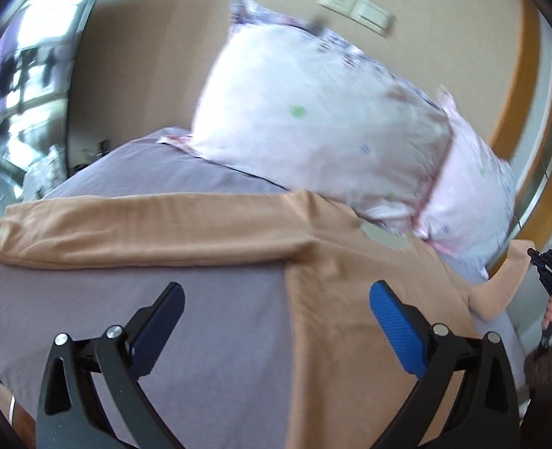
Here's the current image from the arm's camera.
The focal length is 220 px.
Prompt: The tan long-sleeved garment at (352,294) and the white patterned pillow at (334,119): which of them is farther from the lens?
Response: The white patterned pillow

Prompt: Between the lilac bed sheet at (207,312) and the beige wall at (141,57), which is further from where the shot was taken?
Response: The beige wall

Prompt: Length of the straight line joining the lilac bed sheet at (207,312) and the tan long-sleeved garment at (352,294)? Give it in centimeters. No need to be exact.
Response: 17 centimetres

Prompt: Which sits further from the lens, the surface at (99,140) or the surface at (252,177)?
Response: The surface at (99,140)

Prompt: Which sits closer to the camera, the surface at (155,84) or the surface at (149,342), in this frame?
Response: The surface at (149,342)

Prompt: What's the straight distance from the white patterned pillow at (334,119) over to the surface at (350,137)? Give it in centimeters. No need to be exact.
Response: 4 centimetres

